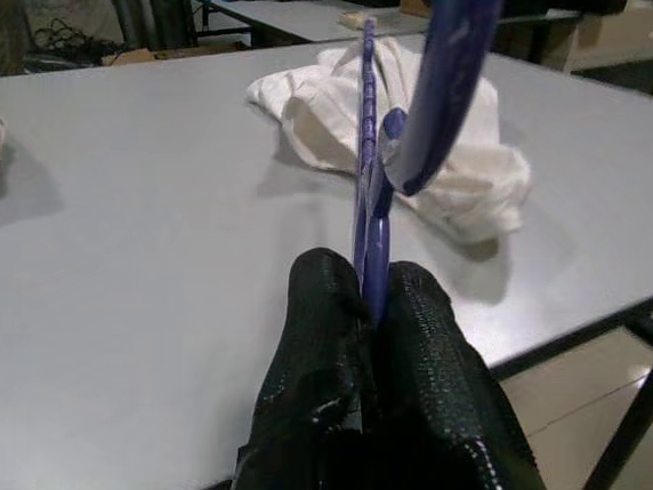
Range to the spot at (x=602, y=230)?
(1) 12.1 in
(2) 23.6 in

(1)

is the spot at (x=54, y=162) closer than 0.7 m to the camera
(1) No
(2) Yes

(2)

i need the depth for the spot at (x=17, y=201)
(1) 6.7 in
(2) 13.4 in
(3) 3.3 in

(2)

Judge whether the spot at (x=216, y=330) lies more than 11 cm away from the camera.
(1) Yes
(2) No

(1)

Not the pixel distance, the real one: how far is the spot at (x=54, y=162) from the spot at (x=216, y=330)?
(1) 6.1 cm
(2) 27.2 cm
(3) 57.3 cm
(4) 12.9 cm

(2)

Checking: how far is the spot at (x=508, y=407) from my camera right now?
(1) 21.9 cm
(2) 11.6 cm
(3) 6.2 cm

(3)

